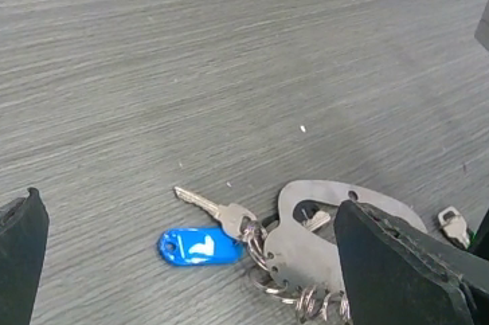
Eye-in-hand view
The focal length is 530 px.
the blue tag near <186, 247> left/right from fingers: left 0.7 centimetres
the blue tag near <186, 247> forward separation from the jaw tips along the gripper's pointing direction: 6.0 centimetres
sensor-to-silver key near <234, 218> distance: 31.0 centimetres
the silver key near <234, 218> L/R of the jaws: right
